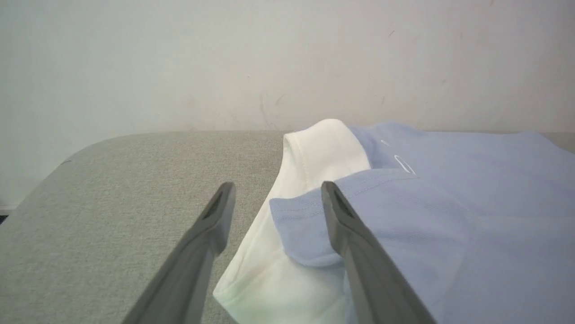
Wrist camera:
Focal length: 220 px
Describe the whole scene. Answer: A piece of white cloth-like material and some light blue fabric lie in a loose pile on a grey surface, towards the right. A plain, pale wall rises behind them. Two dark gripper fingers reach up from the bottom of the view.
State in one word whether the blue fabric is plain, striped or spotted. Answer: Plain
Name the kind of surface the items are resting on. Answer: A grey fabric-like surface
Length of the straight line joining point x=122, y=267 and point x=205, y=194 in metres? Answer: Around 0.092 meters.
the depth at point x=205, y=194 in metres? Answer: Around 0.235 meters.
